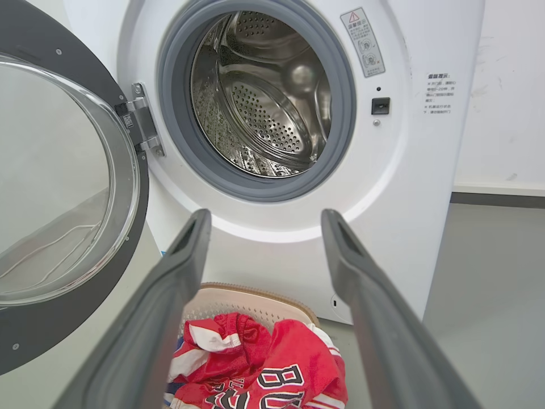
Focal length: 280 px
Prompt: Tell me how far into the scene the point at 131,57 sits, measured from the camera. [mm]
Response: about 471mm

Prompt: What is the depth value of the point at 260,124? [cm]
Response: about 85.5cm

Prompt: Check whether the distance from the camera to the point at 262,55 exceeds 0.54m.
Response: yes

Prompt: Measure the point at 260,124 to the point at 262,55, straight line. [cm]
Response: about 18.9cm

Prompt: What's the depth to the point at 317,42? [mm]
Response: about 362mm

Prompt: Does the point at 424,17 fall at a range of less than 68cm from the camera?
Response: yes

